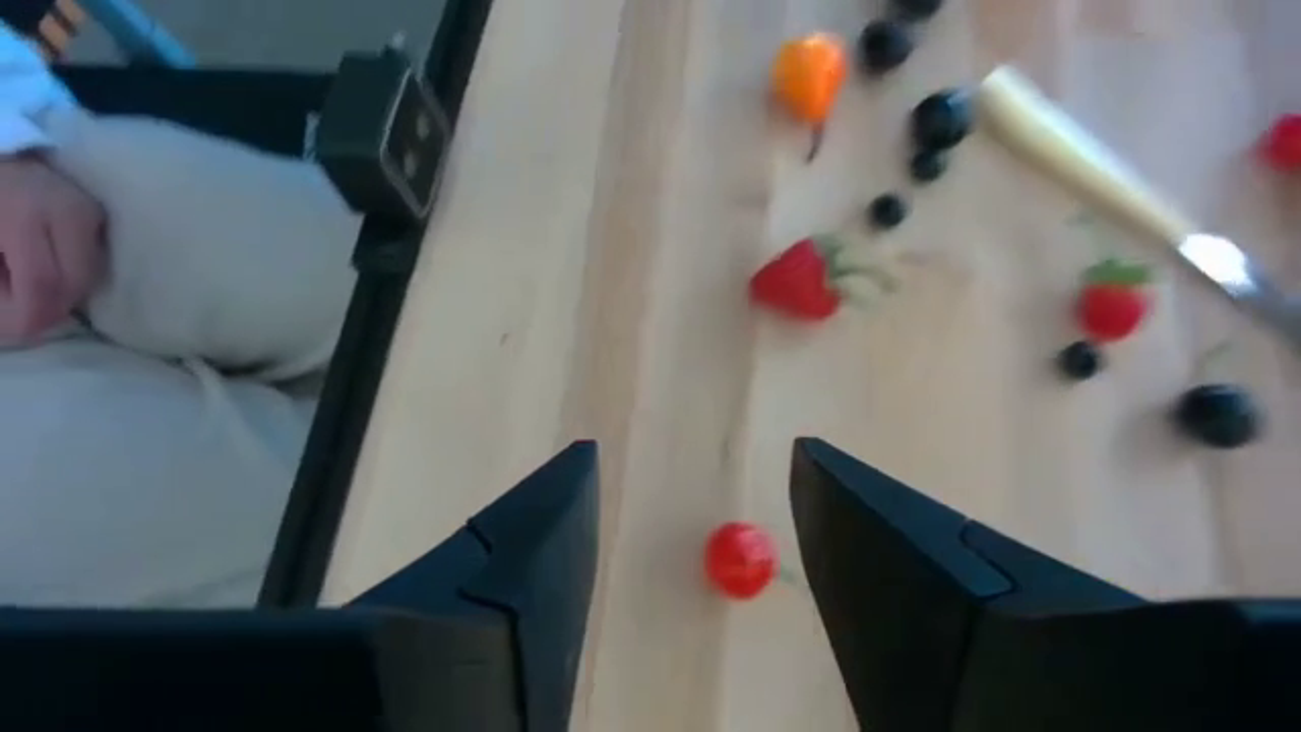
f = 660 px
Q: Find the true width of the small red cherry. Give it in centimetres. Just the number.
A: 2.4
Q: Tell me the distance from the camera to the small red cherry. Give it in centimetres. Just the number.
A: 21.8
